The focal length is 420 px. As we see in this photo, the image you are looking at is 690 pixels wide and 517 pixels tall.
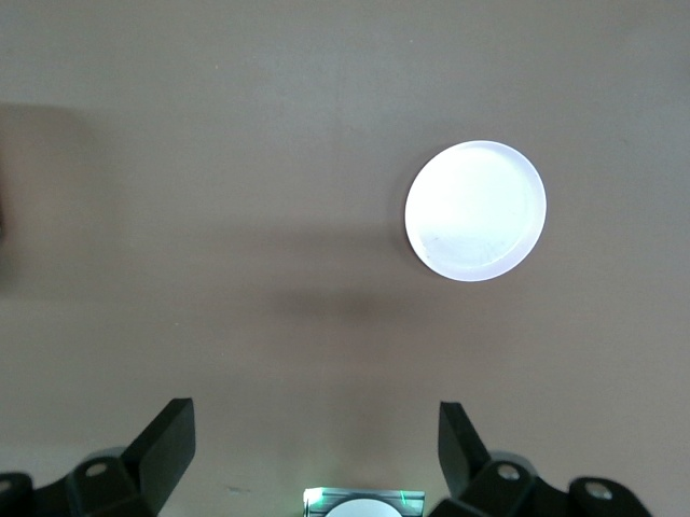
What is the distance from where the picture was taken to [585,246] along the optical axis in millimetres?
577

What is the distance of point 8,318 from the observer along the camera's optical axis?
1.945ft

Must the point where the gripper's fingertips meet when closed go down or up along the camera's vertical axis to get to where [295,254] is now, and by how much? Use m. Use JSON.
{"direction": "up", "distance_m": 0.067}

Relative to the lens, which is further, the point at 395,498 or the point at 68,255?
the point at 395,498

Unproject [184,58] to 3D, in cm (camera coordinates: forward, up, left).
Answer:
(51.2, 25.0, 20.1)

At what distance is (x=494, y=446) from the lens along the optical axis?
655 millimetres

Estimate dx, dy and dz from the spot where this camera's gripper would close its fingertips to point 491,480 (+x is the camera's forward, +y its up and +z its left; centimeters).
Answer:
(-6.2, 0.5, -4.6)

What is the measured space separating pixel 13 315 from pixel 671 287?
0.945 m

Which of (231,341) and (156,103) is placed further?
(231,341)

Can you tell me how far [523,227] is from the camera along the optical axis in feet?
1.850

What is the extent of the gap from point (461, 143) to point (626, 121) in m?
0.221

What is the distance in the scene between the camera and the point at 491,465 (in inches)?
4.24

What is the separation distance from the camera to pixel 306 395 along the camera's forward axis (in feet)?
2.064

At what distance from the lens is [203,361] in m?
0.613

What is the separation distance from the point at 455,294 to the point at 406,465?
29.5 centimetres

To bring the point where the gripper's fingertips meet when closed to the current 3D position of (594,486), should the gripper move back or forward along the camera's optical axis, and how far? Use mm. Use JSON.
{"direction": "back", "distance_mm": 67}

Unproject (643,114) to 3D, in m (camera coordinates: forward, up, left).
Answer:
(0.535, 0.189, -0.383)

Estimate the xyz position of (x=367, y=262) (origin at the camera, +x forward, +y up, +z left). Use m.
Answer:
(0.579, -0.003, -0.027)

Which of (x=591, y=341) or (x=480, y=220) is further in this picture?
(x=591, y=341)

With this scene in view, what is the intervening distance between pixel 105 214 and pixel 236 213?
0.178 metres

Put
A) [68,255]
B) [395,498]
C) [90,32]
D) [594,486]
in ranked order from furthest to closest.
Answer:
1. [395,498]
2. [68,255]
3. [90,32]
4. [594,486]

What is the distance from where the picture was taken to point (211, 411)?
634 millimetres

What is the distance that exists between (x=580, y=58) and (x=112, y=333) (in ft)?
2.401

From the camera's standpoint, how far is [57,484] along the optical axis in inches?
4.30

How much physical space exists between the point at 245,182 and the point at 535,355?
48.6 centimetres

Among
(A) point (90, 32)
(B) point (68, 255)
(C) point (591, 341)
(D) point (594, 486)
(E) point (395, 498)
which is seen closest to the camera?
(D) point (594, 486)

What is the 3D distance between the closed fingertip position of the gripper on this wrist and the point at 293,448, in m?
0.547
